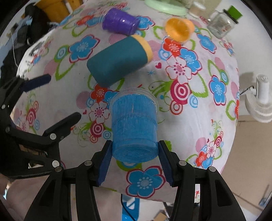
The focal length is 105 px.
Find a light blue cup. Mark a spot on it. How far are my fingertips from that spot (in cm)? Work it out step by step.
Where the fingertips would meet: pixel (136, 145), depth ≈ 12.9 cm
Light blue cup: pixel (134, 126), depth ≈ 10.9 cm
Forward = object depth − fingertip depth = 10.9 − 12.9 = -2.0 cm
Right of the fingertips ≈ -0.2 cm
Down from the fingertips ≈ -2.6 cm
Straight-line distance = √(forward² + right² + down²) = √((-2.0)² + (-0.2)² + (-2.6)²) = 3.3 cm
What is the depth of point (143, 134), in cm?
10.4
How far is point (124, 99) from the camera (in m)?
0.13
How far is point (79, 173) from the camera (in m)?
0.06
